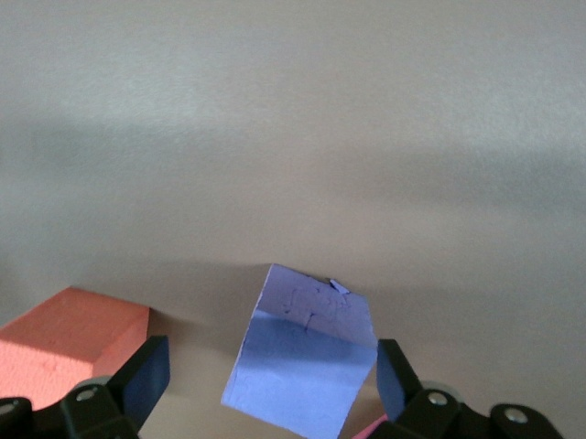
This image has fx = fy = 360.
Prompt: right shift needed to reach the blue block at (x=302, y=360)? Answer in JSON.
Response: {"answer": true}

